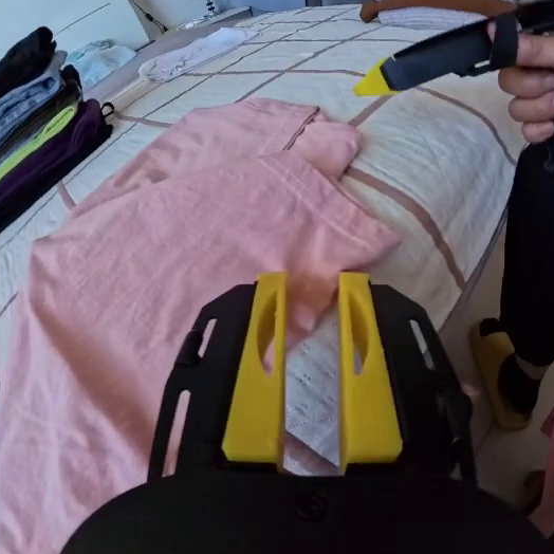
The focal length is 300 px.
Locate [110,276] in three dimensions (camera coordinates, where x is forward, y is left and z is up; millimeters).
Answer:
(215, 131, 1)

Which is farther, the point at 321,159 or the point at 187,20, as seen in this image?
the point at 187,20

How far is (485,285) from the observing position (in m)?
0.721

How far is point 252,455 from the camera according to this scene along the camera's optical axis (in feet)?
0.201

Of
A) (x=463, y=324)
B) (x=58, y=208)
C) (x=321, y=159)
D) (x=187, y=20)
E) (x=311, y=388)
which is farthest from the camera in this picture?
(x=187, y=20)

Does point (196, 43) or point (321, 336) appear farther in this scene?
point (196, 43)

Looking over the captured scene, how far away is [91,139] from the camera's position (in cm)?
48.6

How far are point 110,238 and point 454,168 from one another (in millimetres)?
311

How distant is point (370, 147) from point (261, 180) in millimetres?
108

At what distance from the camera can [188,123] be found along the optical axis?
37.5 centimetres

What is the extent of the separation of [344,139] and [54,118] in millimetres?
553

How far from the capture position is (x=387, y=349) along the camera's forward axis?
84 millimetres

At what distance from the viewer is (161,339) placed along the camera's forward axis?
0.605ft

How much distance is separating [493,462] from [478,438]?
0.075 metres

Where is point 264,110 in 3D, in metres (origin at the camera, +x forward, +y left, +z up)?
(0.331, 0.018, 0.203)

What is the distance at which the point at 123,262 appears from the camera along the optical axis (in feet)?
0.716

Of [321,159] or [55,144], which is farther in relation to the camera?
[55,144]

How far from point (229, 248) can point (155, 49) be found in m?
1.594

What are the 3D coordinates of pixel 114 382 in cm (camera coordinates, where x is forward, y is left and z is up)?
(16.8, 10.5, -6.6)

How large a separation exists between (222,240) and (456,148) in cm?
23.4

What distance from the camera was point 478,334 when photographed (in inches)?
25.24

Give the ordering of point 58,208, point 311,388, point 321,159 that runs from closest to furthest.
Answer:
point 311,388, point 321,159, point 58,208

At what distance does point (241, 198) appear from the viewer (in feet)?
0.728
